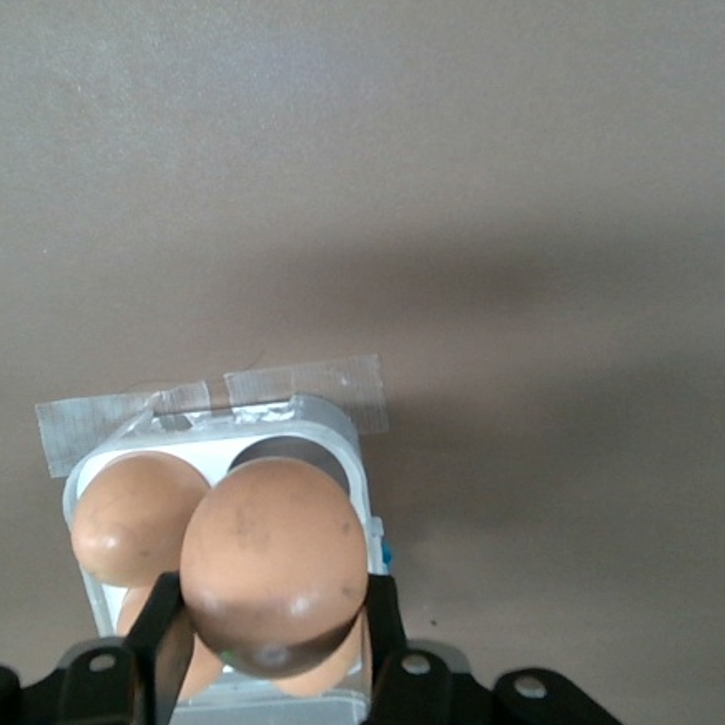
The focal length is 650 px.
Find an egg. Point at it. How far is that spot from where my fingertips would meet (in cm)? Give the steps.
Where the fingertips would meet: pixel (279, 611), depth ≈ 16.4 cm
Egg: pixel (275, 574), depth ≈ 13.3 cm
Forward = object depth - fingertip depth = 13.3 - 16.4 = -3.1 cm
Right of the fingertips ≈ 0.1 cm
Down from the fingertips ≈ -1.9 cm
Total distance = √(forward² + right² + down²) = √((-3.1)² + 0.1² + (-1.9)²) = 3.6 cm
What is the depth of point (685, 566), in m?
0.252
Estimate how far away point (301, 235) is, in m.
0.221
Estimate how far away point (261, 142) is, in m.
0.212
